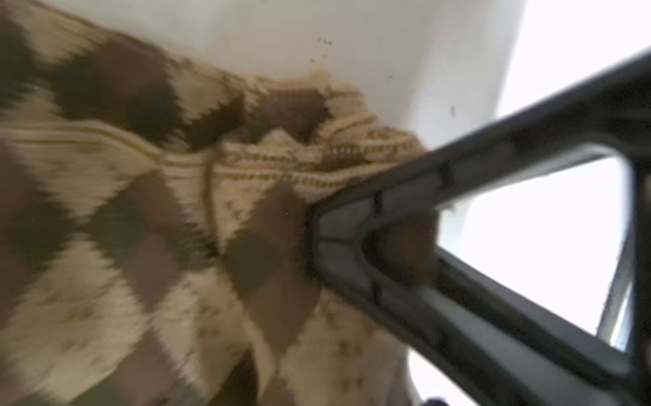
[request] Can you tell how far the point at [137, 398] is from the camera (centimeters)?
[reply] ~12.7 cm
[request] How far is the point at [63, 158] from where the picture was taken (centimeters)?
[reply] ~10.4 cm
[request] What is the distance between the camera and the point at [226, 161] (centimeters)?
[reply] ~11.5 cm
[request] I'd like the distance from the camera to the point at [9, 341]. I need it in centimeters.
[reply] ~10.9 cm
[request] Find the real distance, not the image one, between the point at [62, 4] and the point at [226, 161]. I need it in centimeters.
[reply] ~4.5 cm
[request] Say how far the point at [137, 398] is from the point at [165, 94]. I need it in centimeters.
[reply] ~6.5 cm
